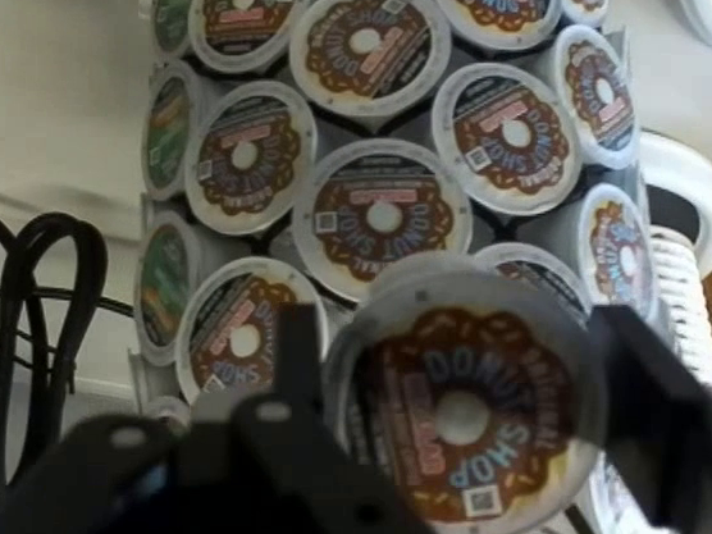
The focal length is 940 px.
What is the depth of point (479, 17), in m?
0.300
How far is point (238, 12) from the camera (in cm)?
31.7
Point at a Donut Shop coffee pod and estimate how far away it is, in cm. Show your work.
Position in the image: (461, 379)
Endpoints: (367, 301), (578, 490)
Size in pixels = √((578 − 367)² + (490 − 301)²) = 283 px
True size ≈ 4.6 cm
Distance = focal length × true size ÷ size in pixels = 940 × 4.6 ÷ 283 = 15.3 cm
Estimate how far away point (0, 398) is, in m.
0.455
